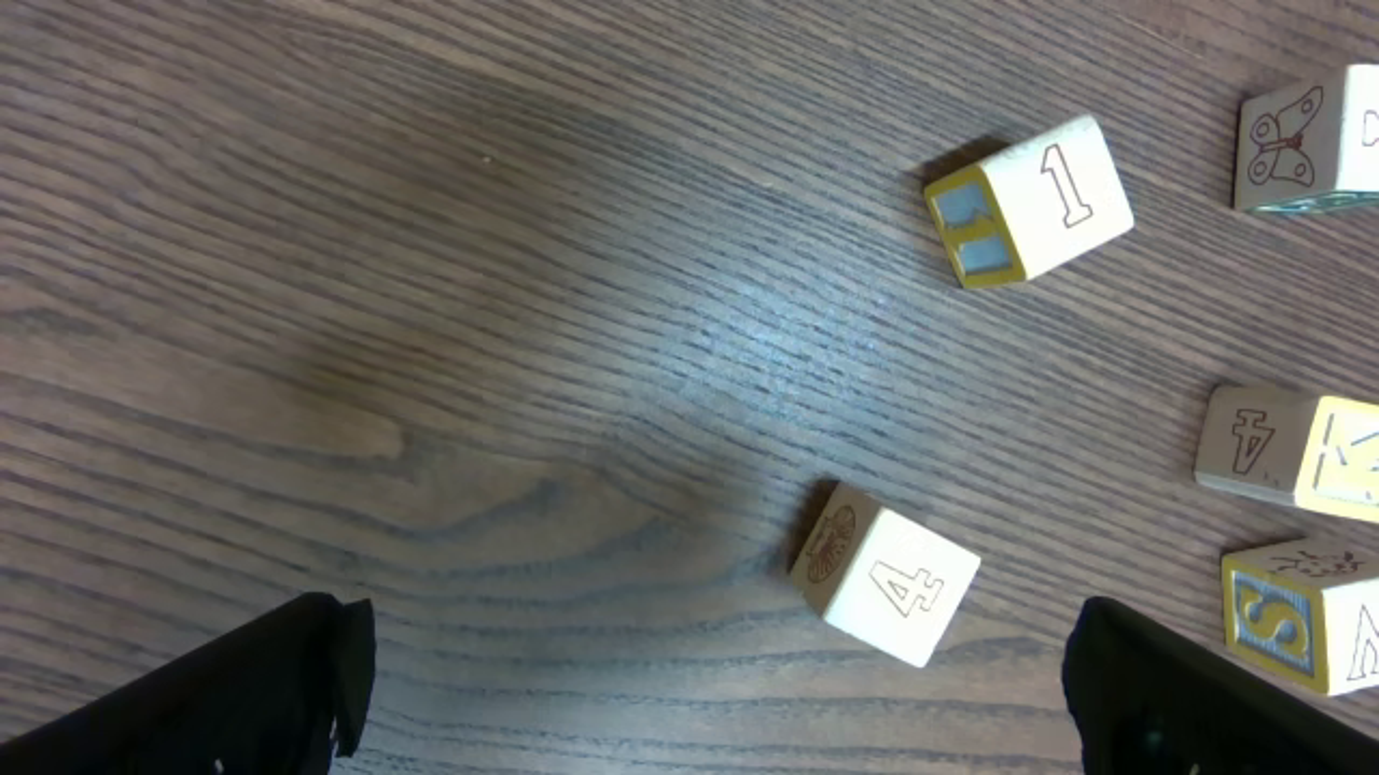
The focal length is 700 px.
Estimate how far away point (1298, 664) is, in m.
0.190
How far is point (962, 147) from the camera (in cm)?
18.9
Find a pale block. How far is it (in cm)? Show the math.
Location: (884, 573)
Endpoints: (808, 538), (951, 614)
Apparent size = sqrt((951 - 808)^2 + (614 - 538)^2) = 162 px
True size ≈ 3.9 cm
Depth = focal length * true size / apparent size = 700 * 3.9 / 162 = 16.9 cm
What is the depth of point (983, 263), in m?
0.177
